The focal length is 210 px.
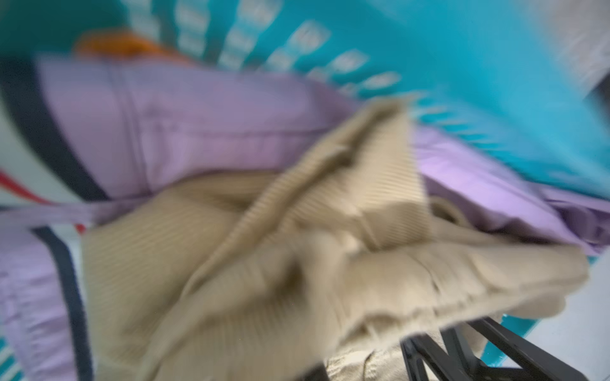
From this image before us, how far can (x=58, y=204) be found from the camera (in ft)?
0.201

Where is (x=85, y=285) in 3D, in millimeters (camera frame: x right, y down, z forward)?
(-68, 28, 67)

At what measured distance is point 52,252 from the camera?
0.220 ft

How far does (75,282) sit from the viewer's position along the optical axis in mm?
72

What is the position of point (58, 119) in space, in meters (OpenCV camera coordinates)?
(-0.059, -0.017, 0.052)

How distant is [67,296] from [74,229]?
1.05 inches

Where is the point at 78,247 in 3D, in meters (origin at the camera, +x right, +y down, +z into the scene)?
(-0.071, 0.016, 0.067)

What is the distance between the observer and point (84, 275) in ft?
0.218

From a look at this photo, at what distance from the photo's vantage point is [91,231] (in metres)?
0.064

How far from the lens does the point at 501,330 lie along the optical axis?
12.6cm

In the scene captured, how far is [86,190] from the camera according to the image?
0.063 metres

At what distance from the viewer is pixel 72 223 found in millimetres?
64

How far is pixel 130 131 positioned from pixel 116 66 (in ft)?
0.049

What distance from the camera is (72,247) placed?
0.067 meters
